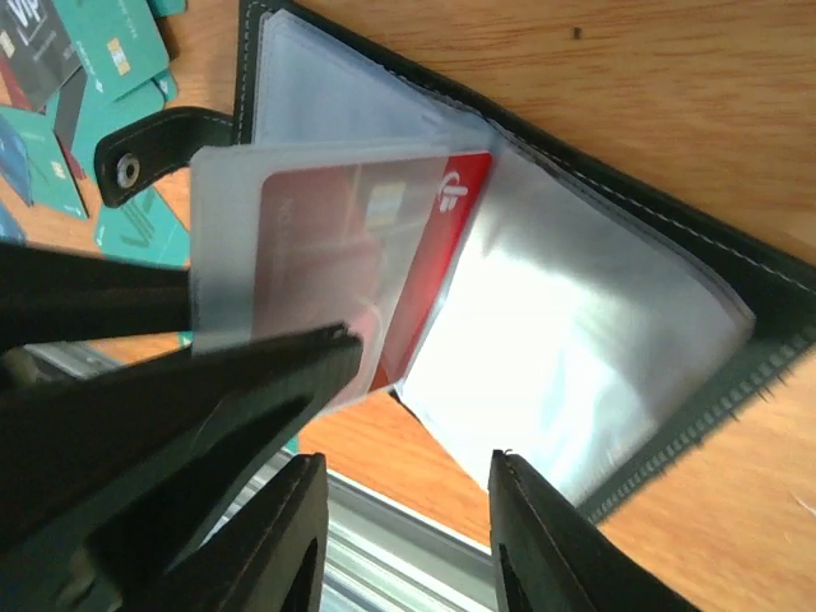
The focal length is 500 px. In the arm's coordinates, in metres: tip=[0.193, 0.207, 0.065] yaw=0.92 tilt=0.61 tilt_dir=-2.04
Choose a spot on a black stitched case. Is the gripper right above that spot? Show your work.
Black stitched case: at (772, 281)
Spot straight below the gripper: (513, 354)
Error right in the picture ≈ 0.045 m
Error up in the picture ≈ 0.033 m
Picture right, in the arm's axes = (cos(yaw), sin(yaw)) = (cos(0.92), sin(0.92)) = (0.606, 0.796)
Picture up, in the arm's axes = (-sin(yaw), cos(yaw)) = (-0.796, 0.606)
Move = error right × picture right + error up × picture up = 0.045 × (0.606, 0.796) + 0.033 × (-0.796, 0.606) = (0.001, 0.056) m
New position = tip + move = (0.193, 0.207) + (0.001, 0.056) = (0.194, 0.263) m
Length of the move = √(0.001² + 0.056²) = 0.056 m
Lined up (within 0.02 m)? 0.056 ≥ 0.02, so no
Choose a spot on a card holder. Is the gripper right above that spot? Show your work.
Card holder: at (593, 209)
Spot straight below the gripper: (513, 354)
Error right in the picture ≈ 0.012 m
Error up in the picture ≈ 0.042 m
Picture right, in the arm's axes = (cos(yaw), sin(yaw)) = (cos(0.92), sin(0.92)) = (0.606, 0.796)
Picture up, in the arm's axes = (-sin(yaw), cos(yaw)) = (-0.796, 0.606)
Move = error right × picture right + error up × picture up = 0.012 × (0.606, 0.796) + 0.042 × (-0.796, 0.606) = (-0.026, 0.035) m
New position = tip + move = (0.193, 0.207) + (-0.026, 0.035) = (0.167, 0.242) m
Length of the move = √((-0.026)² + 0.035²) = 0.044 m
Lined up (within 0.02 m)? 0.044 ≥ 0.02, so no
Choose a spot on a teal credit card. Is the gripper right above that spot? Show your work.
Teal credit card: at (55, 191)
Spot straight below the gripper: (513, 354)
Error right in the picture ≈ -0.266 m
Error up in the picture ≈ -0.010 m (as if seen from straight overhead; perspective puts the point's pixel above the landing spot)
Picture right, in the arm's axes = (cos(yaw), sin(yaw)) = (cos(0.92), sin(0.92)) = (0.606, 0.796)
Picture up, in the arm's axes = (-sin(yaw), cos(yaw)) = (-0.796, 0.606)
Move = error right × picture right + error up × picture up = -0.266 × (0.606, 0.796) + (-0.010) × (-0.796, 0.606) = (-0.153, -0.218) m
New position = tip + move = (0.193, 0.207) + (-0.153, -0.218) = (0.040, -0.011) m
Length of the move = √((-0.153)² + (-0.218)²) = 0.266 m
Lined up (within 0.02 m)? 0.266 ≥ 0.02, so no
